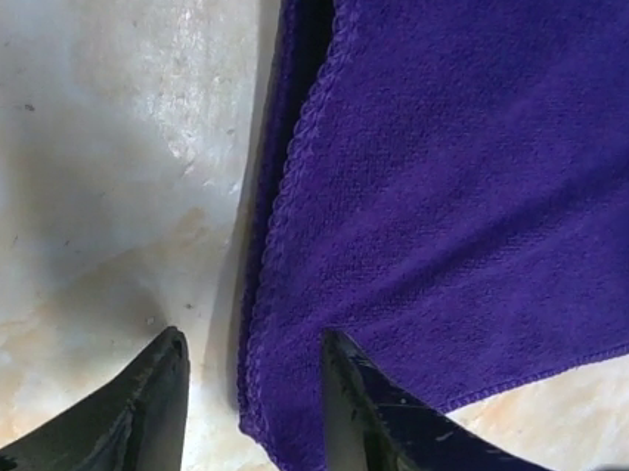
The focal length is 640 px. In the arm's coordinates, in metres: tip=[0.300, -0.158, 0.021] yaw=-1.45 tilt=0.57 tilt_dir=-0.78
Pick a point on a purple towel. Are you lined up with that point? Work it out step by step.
Purple towel: pixel (566, 166)
Going straight down, the gripper lands at: (243, 333)
Gap right in the picture ≈ 0.104 m
Gap up in the picture ≈ 0.025 m
Picture right, in the arm's axes = (cos(yaw), sin(yaw)) = (cos(-1.45), sin(-1.45)) = (0.121, -0.993)
Picture up, in the arm's axes = (-sin(yaw), cos(yaw)) = (0.993, 0.121)
Move = gap right * picture right + gap up * picture up = 0.104 * (0.121, -0.993) + 0.025 * (0.993, 0.121) = (0.037, -0.100) m
Goal = tip + move = (0.300, -0.158) + (0.037, -0.100) = (0.337, -0.258) m
Length of the move = sqrt(0.037^2 + (-0.100)^2) = 0.107 m
Lined up (within 0.02 m)? 0.107 >= 0.02, so no
